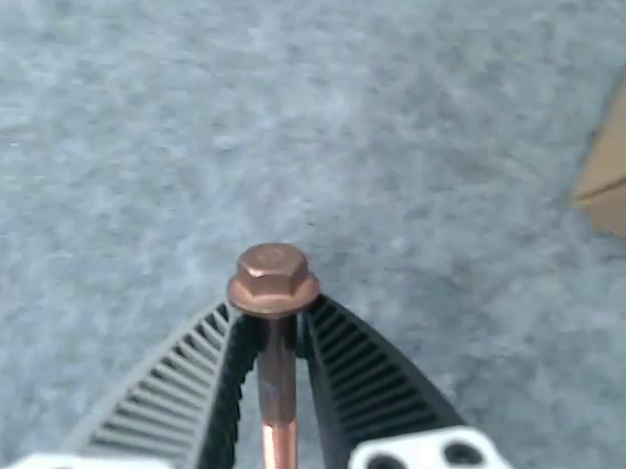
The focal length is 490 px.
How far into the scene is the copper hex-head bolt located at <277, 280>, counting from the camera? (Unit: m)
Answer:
Around 0.11 m.
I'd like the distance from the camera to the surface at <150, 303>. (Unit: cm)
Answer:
Around 15 cm.
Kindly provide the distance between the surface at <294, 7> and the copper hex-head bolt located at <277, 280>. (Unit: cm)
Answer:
Around 11 cm.
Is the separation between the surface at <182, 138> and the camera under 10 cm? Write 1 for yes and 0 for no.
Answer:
0
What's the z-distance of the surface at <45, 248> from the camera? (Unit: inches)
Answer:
Around 6 in.
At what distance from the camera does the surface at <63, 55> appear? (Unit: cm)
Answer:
Around 16 cm.
